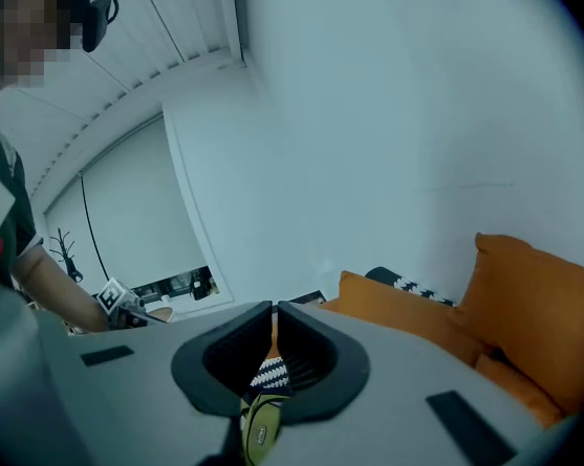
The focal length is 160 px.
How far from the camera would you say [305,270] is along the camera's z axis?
1418 mm

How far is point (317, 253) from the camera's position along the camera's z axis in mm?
1329

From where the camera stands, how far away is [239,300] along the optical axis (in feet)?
4.488

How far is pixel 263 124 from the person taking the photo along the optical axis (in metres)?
1.200

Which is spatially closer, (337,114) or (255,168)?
(337,114)

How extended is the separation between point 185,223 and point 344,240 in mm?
1400

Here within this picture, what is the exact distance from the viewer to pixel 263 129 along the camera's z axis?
1206 mm

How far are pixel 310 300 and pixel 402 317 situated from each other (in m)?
1.180

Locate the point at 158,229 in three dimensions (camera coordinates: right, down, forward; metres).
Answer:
(-1.349, -0.026, 1.298)

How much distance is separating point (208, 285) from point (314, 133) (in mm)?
1524

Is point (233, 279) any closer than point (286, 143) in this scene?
No

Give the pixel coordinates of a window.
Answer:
(119, 226)

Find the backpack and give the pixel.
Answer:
(262,429)

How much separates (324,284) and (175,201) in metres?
1.588

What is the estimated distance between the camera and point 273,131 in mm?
1219

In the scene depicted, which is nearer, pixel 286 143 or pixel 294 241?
pixel 286 143

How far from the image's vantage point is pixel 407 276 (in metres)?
0.491

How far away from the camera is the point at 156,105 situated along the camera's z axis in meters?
1.009

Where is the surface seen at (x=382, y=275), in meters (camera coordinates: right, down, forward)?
(0.355, 0.168, 0.577)
